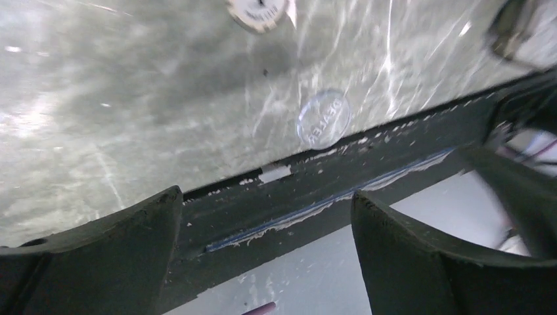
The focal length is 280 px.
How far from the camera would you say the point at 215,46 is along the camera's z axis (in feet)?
0.563

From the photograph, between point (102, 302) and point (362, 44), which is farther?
point (362, 44)

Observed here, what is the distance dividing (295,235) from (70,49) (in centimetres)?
24.5

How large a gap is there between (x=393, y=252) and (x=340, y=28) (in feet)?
0.536

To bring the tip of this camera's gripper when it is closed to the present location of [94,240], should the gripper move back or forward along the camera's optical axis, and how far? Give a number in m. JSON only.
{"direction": "back", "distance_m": 0.071}

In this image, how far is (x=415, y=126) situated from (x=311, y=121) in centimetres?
13.6

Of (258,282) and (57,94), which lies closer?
(57,94)

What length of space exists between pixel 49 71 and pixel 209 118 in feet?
0.289

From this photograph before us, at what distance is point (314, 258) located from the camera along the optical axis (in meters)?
0.349

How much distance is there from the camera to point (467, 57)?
275 millimetres

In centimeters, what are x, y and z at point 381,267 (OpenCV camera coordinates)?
(3.8, 4.0, 10.4)

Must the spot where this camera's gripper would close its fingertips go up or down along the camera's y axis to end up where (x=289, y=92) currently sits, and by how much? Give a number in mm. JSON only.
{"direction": "up", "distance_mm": 67}

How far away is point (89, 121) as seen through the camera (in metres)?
0.163

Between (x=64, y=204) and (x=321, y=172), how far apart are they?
203 millimetres

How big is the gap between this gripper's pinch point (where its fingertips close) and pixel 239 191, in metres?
0.096

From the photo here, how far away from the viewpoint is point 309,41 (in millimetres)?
195

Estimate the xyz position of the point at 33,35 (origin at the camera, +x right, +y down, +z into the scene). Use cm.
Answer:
(-11.6, -5.9, 13.3)

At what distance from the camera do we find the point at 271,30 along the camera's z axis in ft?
0.591

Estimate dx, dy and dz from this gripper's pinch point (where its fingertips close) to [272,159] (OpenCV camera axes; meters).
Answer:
(0.002, -0.018, 0.090)

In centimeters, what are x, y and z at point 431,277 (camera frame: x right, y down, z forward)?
(3.9, 3.0, 7.0)

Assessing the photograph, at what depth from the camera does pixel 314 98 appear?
0.222 metres

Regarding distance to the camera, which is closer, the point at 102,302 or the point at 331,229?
the point at 102,302

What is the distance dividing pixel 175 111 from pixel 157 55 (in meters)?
0.036

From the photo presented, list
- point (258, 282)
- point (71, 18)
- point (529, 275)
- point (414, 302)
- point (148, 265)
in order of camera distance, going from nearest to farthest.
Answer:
point (529, 275) → point (414, 302) → point (148, 265) → point (71, 18) → point (258, 282)

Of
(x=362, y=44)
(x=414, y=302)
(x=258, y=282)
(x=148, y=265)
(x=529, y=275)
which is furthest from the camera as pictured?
(x=258, y=282)

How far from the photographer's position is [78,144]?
168mm

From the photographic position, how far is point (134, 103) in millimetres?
169
